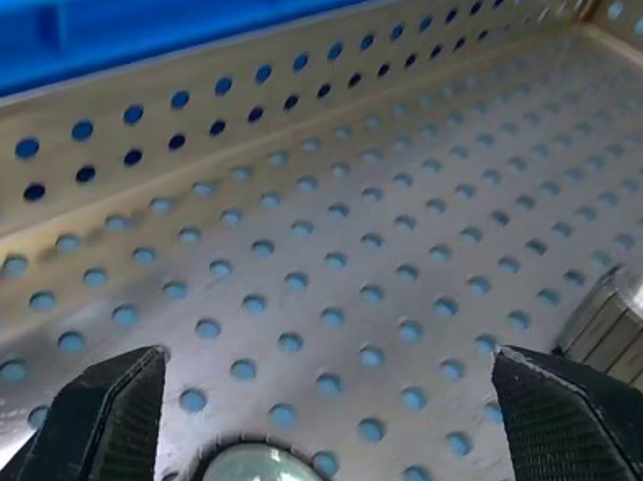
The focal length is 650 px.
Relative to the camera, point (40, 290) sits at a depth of 16 centimeters.
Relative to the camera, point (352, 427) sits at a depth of 15 centimeters.
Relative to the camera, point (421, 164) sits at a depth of 23 centimeters.
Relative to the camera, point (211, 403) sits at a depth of 14 centimeters.
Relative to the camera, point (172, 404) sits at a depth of 14 centimeters.
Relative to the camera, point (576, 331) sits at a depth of 17 centimeters.
